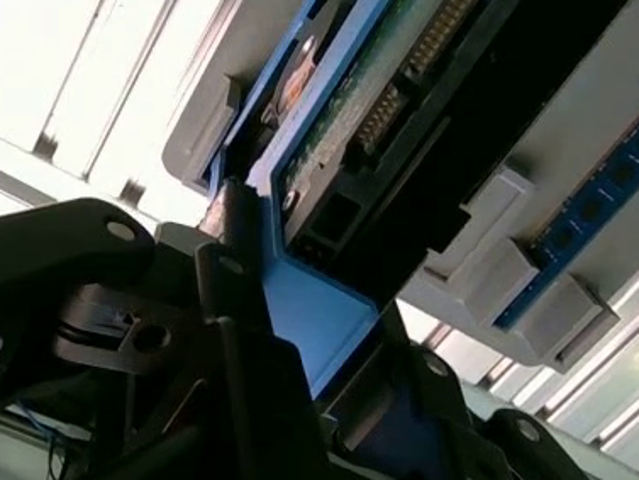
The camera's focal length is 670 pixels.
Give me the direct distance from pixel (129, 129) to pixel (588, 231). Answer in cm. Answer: 18.7
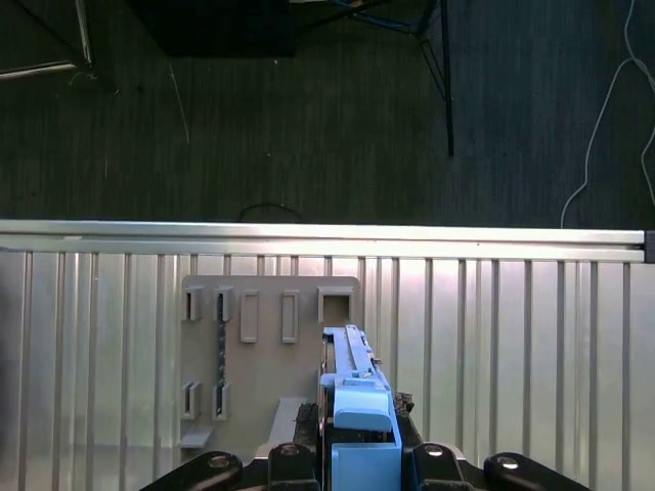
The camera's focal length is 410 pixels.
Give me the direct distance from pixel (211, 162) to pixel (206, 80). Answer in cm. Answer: 26.8
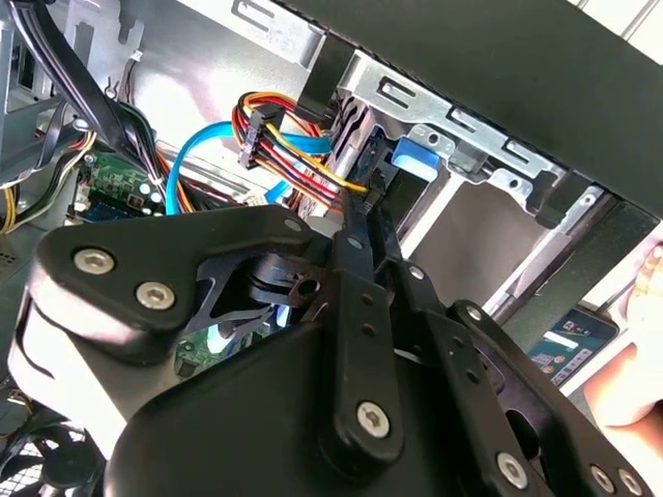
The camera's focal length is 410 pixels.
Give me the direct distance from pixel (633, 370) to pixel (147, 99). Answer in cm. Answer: 52.3
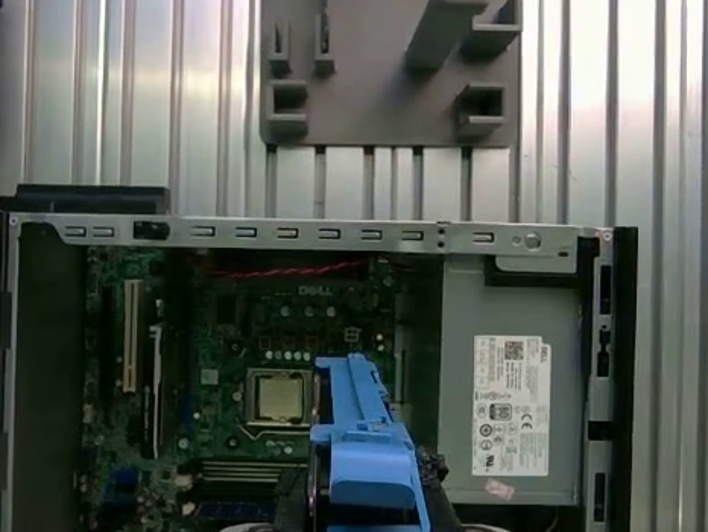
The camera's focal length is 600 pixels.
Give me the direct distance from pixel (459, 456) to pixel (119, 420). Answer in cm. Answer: 27.3
